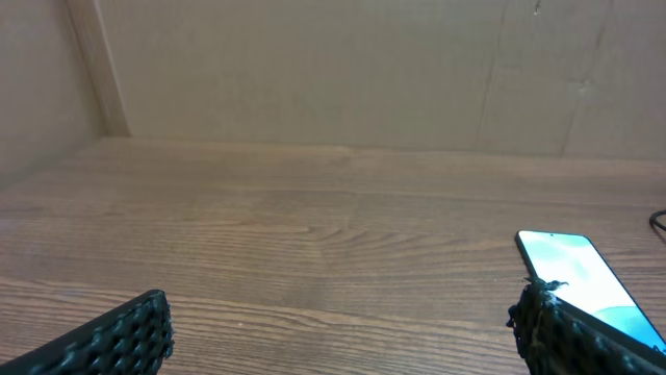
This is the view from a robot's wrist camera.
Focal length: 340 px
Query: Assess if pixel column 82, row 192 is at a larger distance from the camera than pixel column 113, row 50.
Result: no
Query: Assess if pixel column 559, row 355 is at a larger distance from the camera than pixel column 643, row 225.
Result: no
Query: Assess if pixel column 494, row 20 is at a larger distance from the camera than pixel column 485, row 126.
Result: no
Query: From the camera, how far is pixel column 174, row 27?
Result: Estimated at 573 millimeters.
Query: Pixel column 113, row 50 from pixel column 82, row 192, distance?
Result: I'd say 280 millimeters.
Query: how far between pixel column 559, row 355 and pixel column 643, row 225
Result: Around 459 millimeters, point to point.
